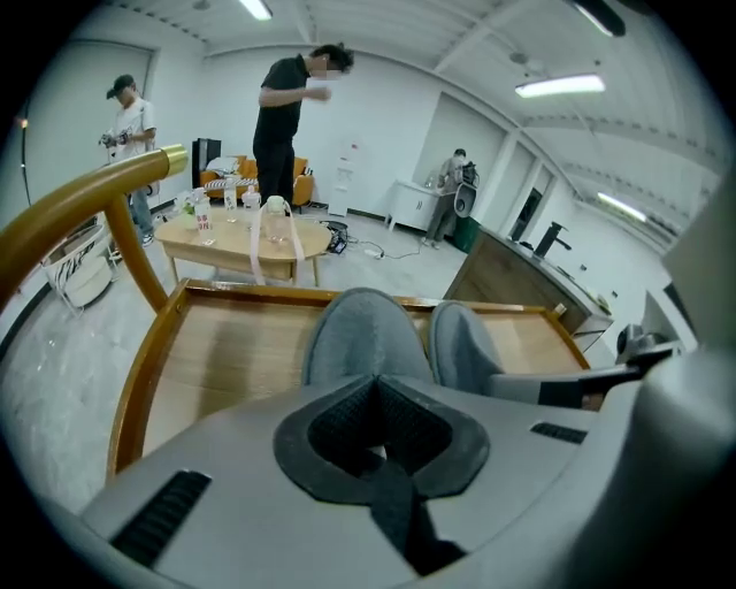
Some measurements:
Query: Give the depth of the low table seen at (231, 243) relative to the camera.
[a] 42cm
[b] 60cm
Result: b
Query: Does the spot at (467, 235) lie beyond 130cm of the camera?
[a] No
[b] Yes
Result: b
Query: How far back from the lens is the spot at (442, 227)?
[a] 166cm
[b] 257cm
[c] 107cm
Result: b
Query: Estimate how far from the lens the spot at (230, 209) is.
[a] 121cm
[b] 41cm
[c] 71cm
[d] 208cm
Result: c
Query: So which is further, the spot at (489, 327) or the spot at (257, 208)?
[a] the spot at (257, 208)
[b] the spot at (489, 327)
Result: a
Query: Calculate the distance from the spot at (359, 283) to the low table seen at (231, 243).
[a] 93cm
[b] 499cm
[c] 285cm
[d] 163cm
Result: a
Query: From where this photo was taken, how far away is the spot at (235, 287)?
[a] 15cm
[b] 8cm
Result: a
